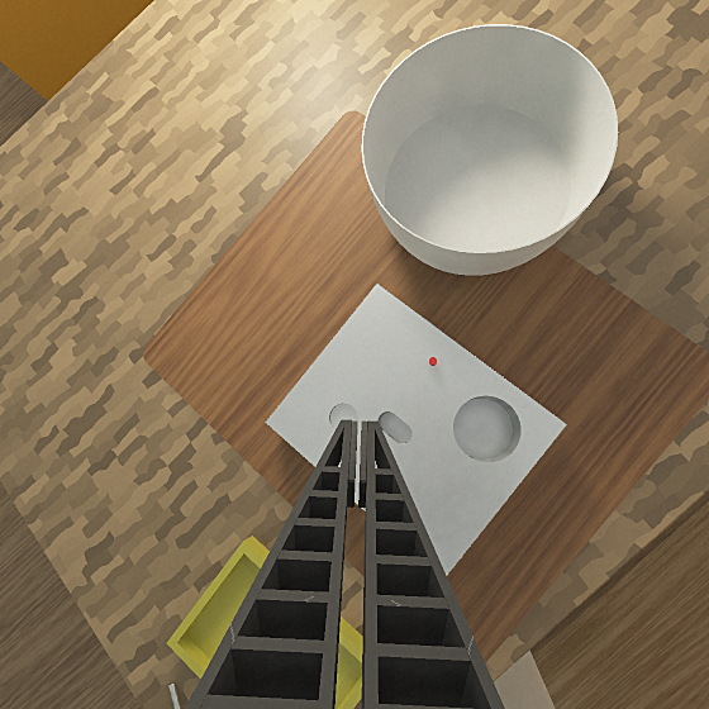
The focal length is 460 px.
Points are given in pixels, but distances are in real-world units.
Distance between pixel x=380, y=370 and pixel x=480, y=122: 0.27 metres
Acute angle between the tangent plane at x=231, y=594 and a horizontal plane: 0°
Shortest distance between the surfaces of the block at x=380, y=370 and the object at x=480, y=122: 0.04 metres
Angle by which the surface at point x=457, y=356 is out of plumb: 90°
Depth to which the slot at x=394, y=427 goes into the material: 0.02 metres
